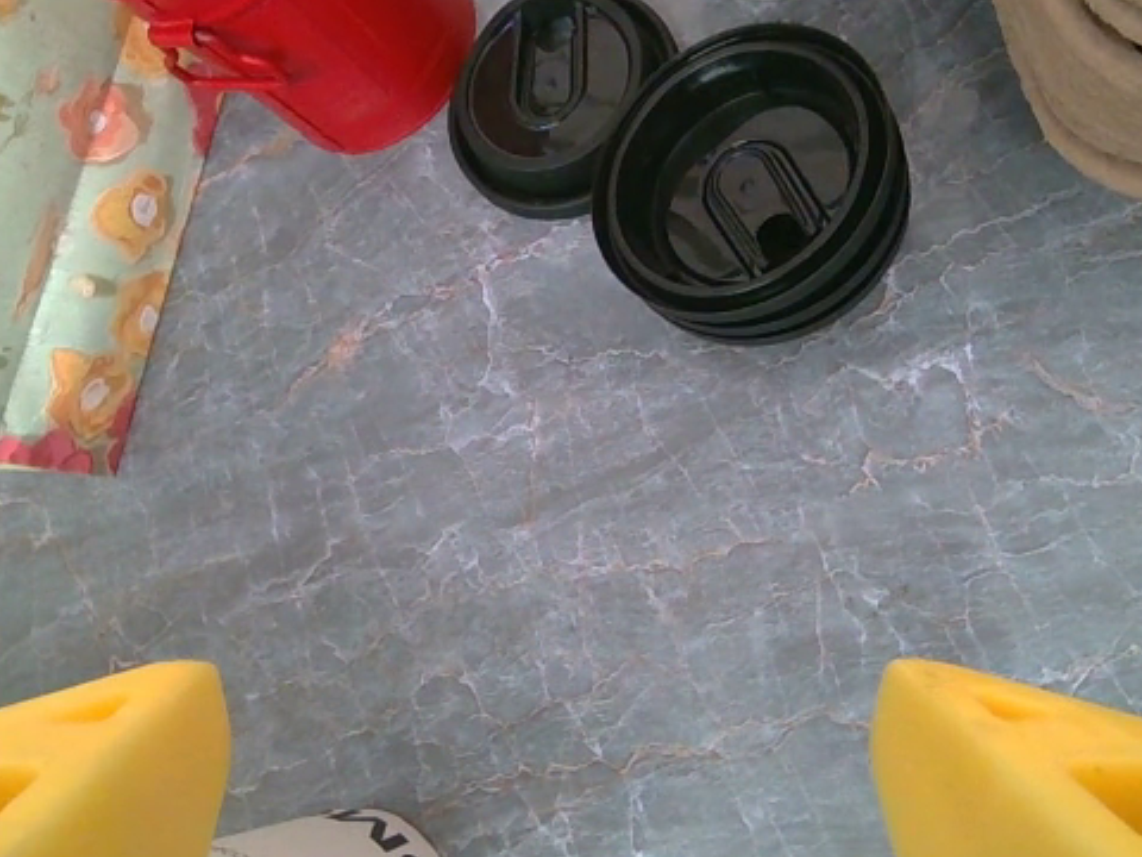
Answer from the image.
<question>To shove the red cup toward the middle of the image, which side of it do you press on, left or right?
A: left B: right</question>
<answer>A</answer>
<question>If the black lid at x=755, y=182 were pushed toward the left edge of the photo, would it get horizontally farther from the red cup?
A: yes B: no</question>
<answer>B</answer>
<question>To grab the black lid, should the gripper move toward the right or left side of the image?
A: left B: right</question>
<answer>B</answer>
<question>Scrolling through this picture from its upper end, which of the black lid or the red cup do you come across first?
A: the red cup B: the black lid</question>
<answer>A</answer>
